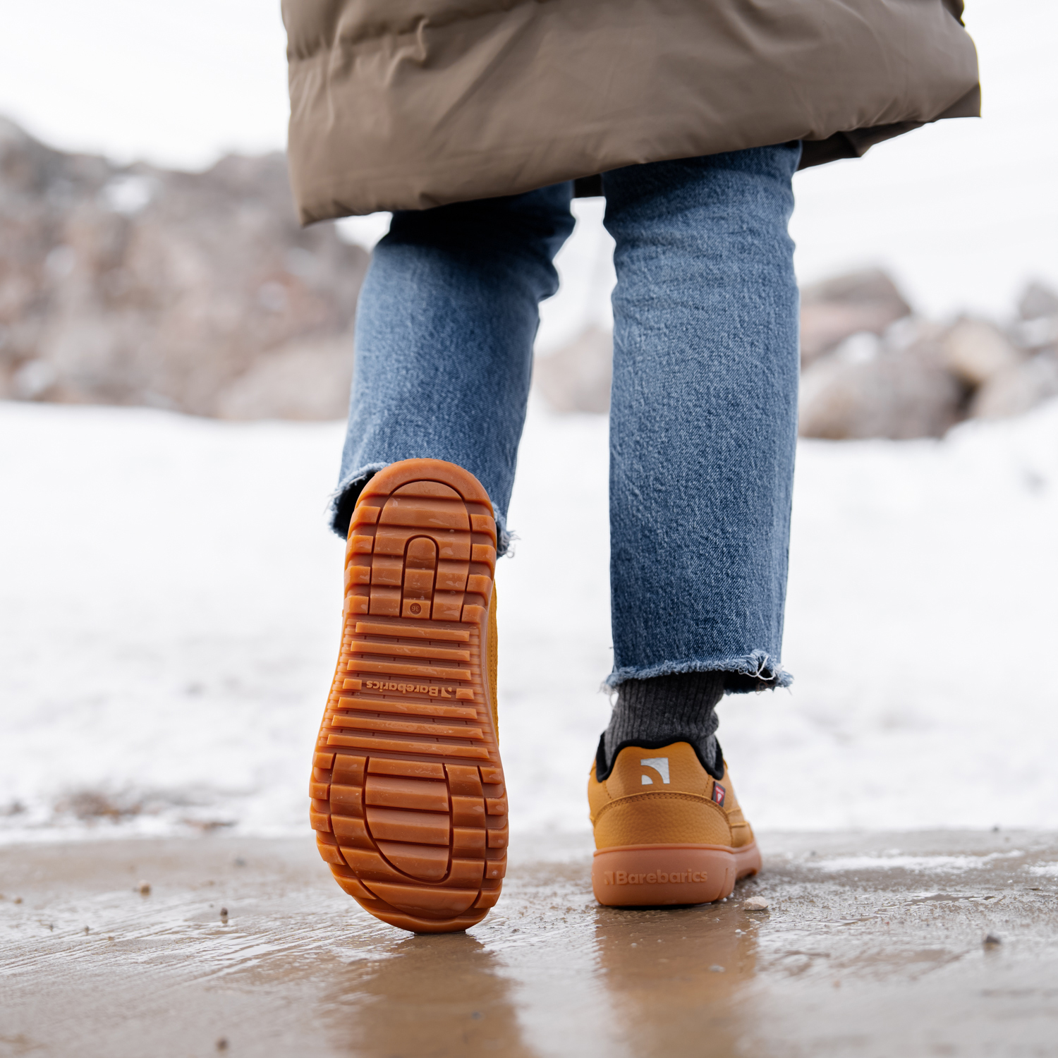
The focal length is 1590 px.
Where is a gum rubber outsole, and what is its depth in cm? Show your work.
Location: (415, 707)
Edges: (412, 929), (421, 459)
Size in the image = √((421 − 412)² + (929 − 459)²) = 470 px
Real size ≈ 27.4 cm
Distance = focal length × real size ÷ size in the image = 1590 × 27.4 ÷ 470 = 92.7 cm
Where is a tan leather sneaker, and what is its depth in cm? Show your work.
Location: (666, 831)
Edges: (590, 774), (734, 882)
Size in the image = √((734 − 590)² + (882 − 774)²) = 180 px
Real size ≈ 11.5 cm
Distance = focal length × real size ÷ size in the image = 1590 × 11.5 ÷ 180 = 101.6 cm
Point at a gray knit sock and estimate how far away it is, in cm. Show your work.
Location: (666, 715)
Edges: (603, 733), (723, 696)
Size in the image = √((723 − 603)² + (733 − 696)²) = 126 px
Real size ≈ 8.0 cm
Distance = focal length × real size ÷ size in the image = 1590 × 8.0 ÷ 126 = 101.0 cm
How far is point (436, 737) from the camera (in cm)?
91.6
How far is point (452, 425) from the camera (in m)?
1.021
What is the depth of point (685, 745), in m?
1.024
